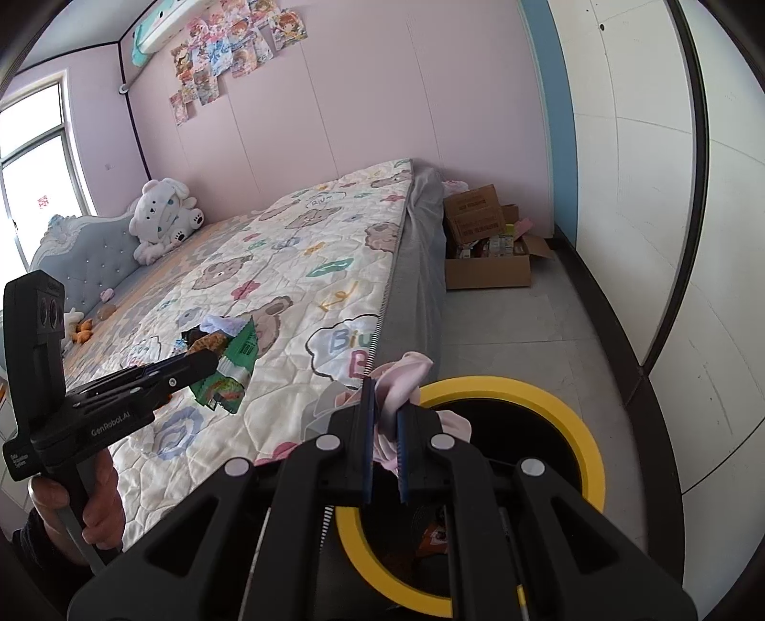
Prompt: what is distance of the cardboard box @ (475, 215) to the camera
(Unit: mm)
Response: 1334 millimetres

